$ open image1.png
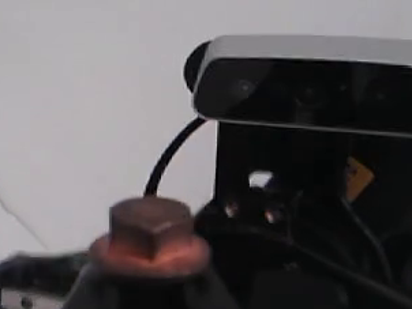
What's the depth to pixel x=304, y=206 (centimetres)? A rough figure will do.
21cm.
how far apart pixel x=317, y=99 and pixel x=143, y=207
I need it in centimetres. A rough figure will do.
10cm.
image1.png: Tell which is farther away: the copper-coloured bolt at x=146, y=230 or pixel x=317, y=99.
Pixel x=317, y=99.
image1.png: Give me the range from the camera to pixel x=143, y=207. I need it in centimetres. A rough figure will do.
11cm.
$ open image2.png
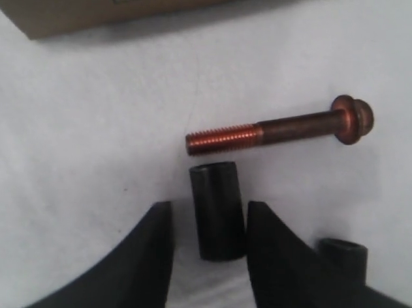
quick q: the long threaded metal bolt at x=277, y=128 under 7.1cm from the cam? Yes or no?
No.
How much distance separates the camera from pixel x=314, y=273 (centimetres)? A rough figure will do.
7cm.
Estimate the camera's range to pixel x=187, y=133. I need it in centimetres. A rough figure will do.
13cm.
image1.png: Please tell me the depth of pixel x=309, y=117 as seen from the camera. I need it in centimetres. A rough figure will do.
20cm.
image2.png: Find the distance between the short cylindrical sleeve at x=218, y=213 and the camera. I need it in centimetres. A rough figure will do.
12cm.
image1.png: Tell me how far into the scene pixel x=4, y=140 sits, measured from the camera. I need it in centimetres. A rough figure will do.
82cm.
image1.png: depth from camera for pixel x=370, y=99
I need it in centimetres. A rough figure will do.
19cm.
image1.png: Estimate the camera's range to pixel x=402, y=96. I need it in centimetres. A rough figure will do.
19cm.
